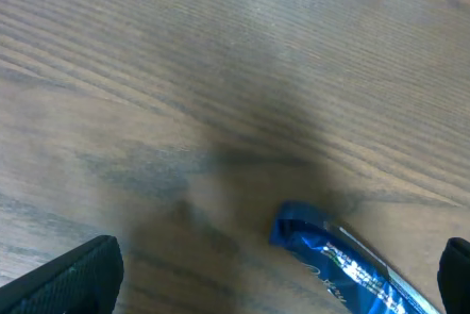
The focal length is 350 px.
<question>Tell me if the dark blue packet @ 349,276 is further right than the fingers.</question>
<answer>yes</answer>
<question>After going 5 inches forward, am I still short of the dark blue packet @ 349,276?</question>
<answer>no</answer>
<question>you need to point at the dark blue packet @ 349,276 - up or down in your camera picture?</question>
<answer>down</answer>
